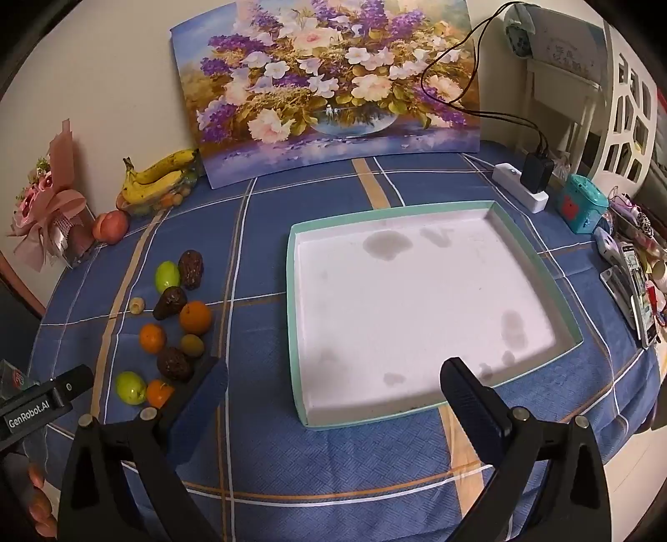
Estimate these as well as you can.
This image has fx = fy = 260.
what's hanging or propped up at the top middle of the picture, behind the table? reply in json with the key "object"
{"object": "a floral painting"}

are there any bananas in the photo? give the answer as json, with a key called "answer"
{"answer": "yes"}

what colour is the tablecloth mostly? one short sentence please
the tablecloth is mostly blue.

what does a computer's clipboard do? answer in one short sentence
it temporarily holds things you've copied or cut so you can paste them elsewhere.

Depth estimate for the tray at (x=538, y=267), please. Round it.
0.24 metres

